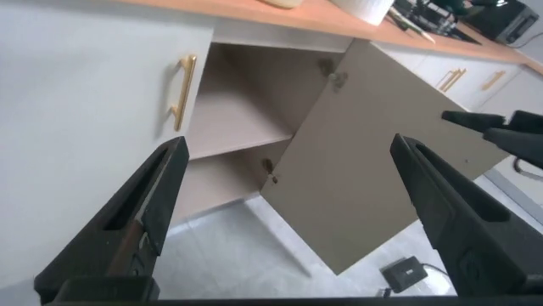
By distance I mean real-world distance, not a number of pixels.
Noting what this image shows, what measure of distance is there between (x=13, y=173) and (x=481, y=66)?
4.860 ft

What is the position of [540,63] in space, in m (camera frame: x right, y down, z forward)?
(1.507, -0.517, 1.531)

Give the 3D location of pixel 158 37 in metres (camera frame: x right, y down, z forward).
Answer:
(-0.143, -0.150, 0.348)

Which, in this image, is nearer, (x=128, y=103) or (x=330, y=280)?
(x=128, y=103)

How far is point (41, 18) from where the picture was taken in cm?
26.5

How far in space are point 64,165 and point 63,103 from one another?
11.9 cm

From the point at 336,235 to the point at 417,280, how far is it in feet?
1.782

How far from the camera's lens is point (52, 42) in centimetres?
28.6

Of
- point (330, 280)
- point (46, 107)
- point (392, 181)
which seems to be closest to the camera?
point (46, 107)

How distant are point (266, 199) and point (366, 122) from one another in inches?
18.48

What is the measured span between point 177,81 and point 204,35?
81 mm

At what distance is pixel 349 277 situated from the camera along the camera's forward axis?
107.0 centimetres

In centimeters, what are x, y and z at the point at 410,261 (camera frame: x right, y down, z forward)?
(57.8, 43.6, 113.8)

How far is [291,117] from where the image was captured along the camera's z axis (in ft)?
2.740

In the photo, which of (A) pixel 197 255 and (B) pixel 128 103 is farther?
(A) pixel 197 255

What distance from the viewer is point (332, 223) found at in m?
0.814

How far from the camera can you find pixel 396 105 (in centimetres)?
60.2

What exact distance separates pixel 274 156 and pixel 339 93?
12.78 inches

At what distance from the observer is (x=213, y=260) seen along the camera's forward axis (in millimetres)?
895

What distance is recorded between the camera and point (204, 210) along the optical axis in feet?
2.899

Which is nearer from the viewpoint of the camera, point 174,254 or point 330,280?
point 174,254

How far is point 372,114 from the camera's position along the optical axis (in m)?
0.646

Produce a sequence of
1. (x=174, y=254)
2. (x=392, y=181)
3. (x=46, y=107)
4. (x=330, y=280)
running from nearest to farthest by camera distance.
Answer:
(x=46, y=107)
(x=392, y=181)
(x=174, y=254)
(x=330, y=280)
